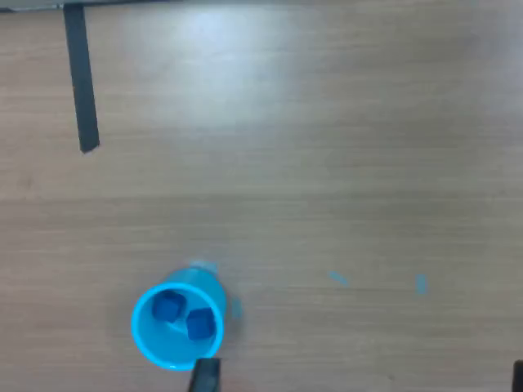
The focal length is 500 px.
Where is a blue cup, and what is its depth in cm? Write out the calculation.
Pixel: (164, 342)
Edge pixels: (140, 349), (224, 293)
Size in the image = √((224 − 140)² + (349 − 293)²) = 101 px
True size ≈ 10.9 cm
Depth = focal length × true size ÷ size in the image = 500 × 10.9 ÷ 101 = 54.0 cm
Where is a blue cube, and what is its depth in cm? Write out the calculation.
Pixel: (200, 318)
Edge pixels: (198, 309), (202, 338)
Size in the image = √((202 − 198)² + (338 − 309)²) = 29 px
True size ≈ 3.3 cm
Depth = focal length × true size ÷ size in the image = 500 × 3.3 ÷ 29 = 56.9 cm
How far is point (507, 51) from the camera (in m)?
0.518
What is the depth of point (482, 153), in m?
0.541
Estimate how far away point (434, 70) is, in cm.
52.8
